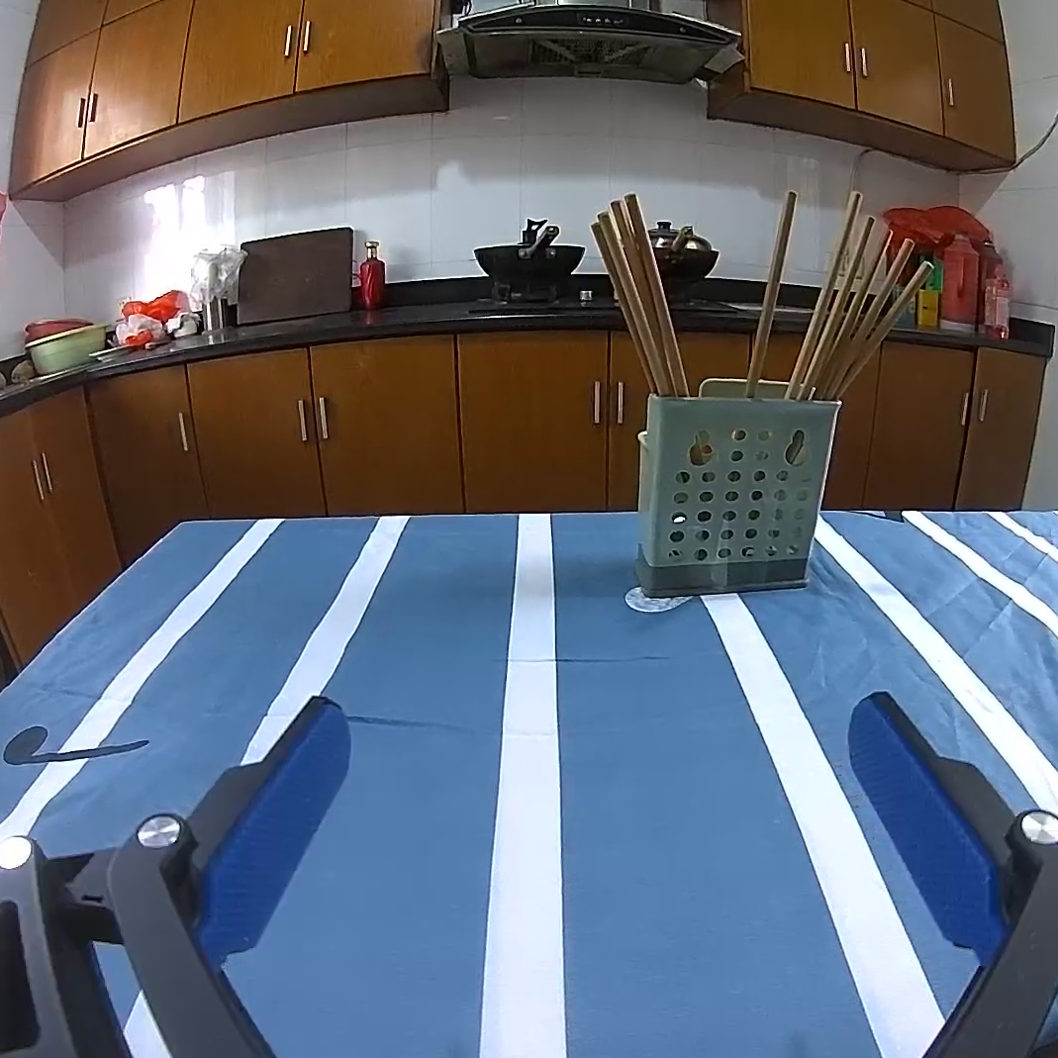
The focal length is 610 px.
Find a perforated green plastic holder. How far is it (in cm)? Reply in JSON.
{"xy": [732, 472], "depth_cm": 39.8}
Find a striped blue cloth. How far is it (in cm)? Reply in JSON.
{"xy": [601, 896], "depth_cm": 20.5}
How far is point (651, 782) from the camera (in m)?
0.262
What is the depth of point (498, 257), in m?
1.512
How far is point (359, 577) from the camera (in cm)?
43.5
